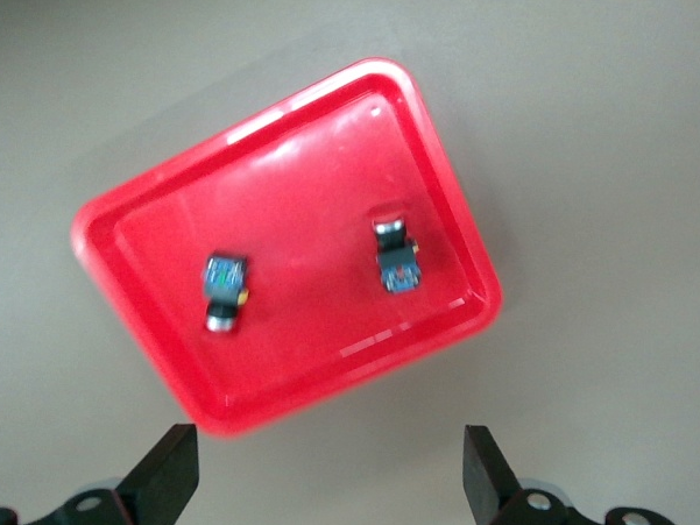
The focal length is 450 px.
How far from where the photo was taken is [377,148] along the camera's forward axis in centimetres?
40.8

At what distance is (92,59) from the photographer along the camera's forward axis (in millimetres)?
392

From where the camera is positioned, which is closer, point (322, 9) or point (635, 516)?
point (635, 516)

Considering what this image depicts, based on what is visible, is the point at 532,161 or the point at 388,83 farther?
the point at 532,161

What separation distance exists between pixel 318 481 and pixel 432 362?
19.1cm

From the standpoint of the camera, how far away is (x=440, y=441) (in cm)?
48.8

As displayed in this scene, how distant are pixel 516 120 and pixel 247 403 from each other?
38.1 cm

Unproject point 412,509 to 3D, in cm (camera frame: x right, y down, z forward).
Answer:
(7.2, 28.4, 51.2)

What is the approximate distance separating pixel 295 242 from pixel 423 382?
0.197 meters

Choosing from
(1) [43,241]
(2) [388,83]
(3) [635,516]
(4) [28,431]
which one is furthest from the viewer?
(4) [28,431]

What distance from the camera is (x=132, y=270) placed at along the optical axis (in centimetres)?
43.6

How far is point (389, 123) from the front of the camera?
401mm

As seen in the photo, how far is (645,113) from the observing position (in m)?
0.397

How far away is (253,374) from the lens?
0.470 metres

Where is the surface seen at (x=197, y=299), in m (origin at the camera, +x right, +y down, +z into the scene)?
(-0.151, 0.037, 0.449)

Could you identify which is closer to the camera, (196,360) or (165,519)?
(165,519)

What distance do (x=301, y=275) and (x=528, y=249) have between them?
0.221 metres

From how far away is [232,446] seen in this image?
49.4cm

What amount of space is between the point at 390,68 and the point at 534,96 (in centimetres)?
13.5

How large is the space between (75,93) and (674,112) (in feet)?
1.750

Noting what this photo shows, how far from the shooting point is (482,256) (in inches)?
15.93

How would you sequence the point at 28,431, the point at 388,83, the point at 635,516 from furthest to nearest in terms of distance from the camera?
the point at 28,431 > the point at 388,83 > the point at 635,516

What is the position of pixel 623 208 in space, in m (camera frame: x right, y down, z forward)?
(0.260, -0.051, 0.419)
